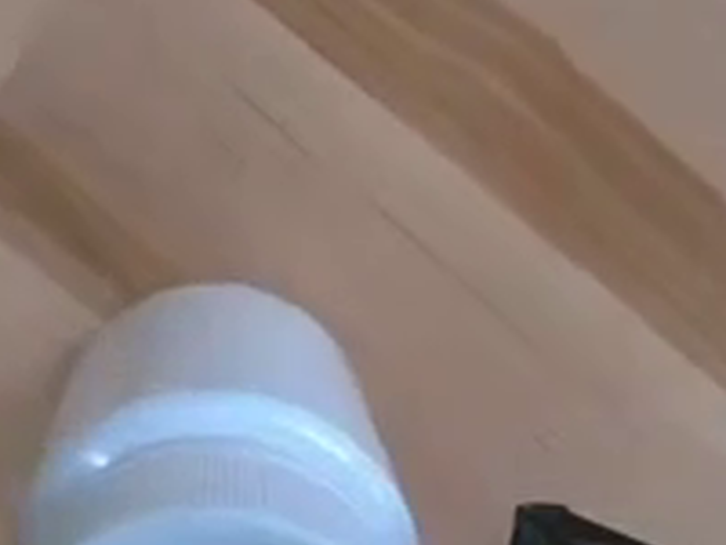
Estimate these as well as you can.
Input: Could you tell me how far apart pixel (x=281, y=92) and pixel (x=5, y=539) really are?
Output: 2.8 inches
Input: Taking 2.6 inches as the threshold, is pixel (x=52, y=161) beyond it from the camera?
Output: yes
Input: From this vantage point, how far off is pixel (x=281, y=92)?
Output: 5.9 inches
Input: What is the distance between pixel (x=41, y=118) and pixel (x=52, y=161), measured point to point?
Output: 0.2 inches
